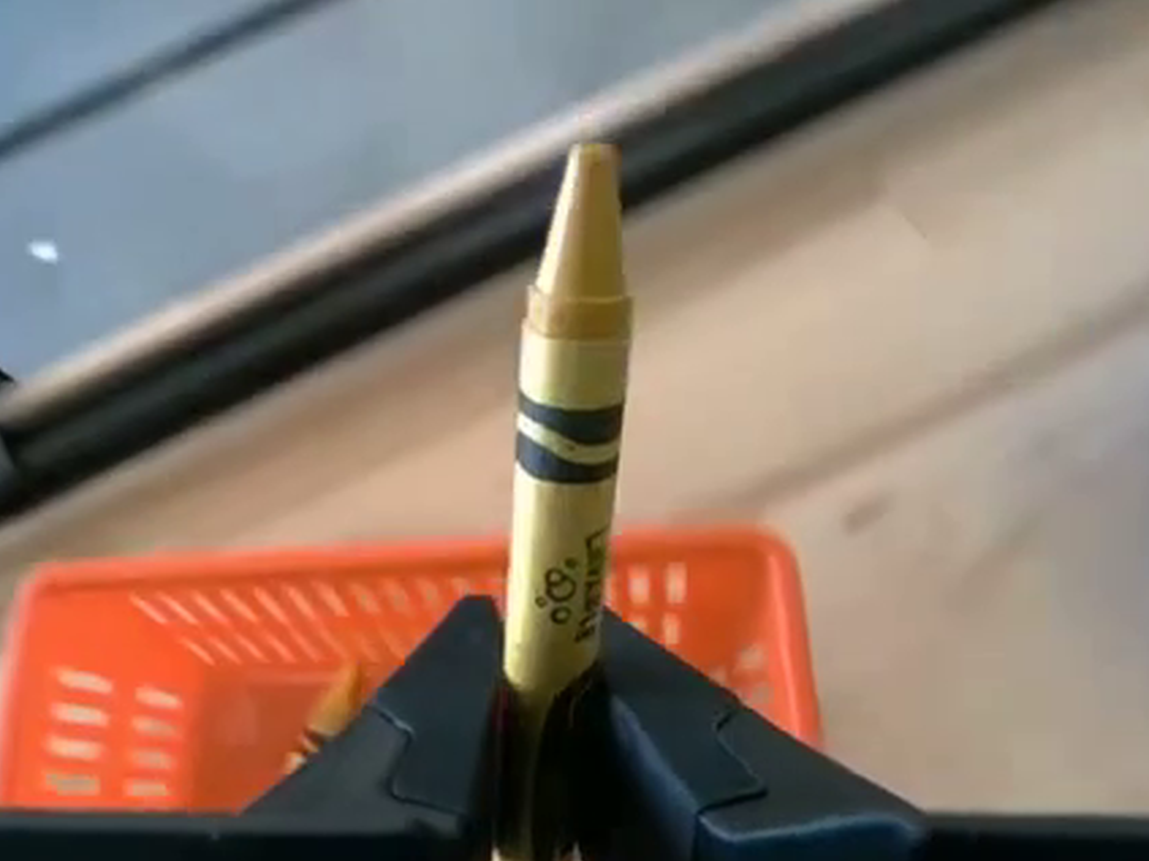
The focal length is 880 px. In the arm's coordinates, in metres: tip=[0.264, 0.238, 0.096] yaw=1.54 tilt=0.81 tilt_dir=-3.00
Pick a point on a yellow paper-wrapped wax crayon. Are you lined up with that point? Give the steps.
Yellow paper-wrapped wax crayon: pixel (560, 425)
Where the gripper would land if lowered straight down: (535, 641)
Offset right in the image ~ 0.007 m
Offset up in the image ~ 0.005 m
Image right, in the arm's axes = (cos(yaw), sin(yaw)) = (cos(1.54), sin(1.54)) = (0.031, 1.000)
Image up, in the arm's axes = (-sin(yaw), cos(yaw)) = (-1.000, 0.031)
Move = offset right * image right + offset up * image up = 0.007 * (0.031, 1.000) + 0.005 * (-1.000, 0.031) = (-0.005, 0.007) m
Goal = tip + move = (0.264, 0.238) + (-0.005, 0.007) = (0.259, 0.245) m
Distance to move = sqrt((-0.005)**2 + 0.007**2) = 0.009 m
Lined up (within 0.02 m)? 0.009 < 0.02, so yes
